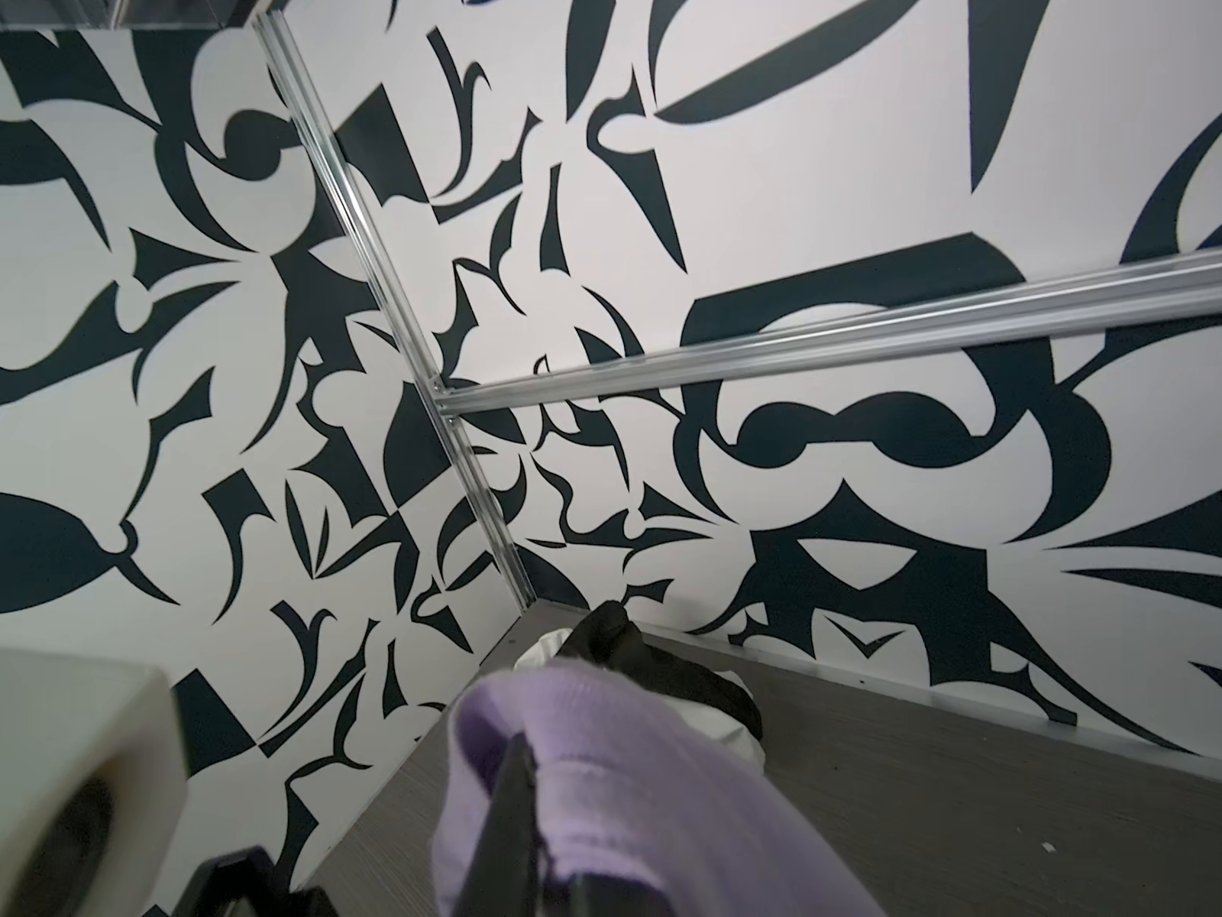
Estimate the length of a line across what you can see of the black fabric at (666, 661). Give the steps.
Actual size: about 21.3 cm
Edges: (578, 625), (750, 696)
Size in pixels = sqrt((750 - 578)^2 + (696 - 625)^2) = 186 px
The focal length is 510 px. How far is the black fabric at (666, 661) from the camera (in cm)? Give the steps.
Depth = focal length * actual size / size in pixels = 510 * 21.3 / 186 = 58.4 cm
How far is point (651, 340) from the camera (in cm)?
60.3
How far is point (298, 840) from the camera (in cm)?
73.3
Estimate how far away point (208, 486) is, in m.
0.653
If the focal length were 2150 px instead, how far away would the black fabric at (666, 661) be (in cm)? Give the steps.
Depth = focal length * actual size / size in pixels = 2150 * 21.3 / 186 = 246.2 cm
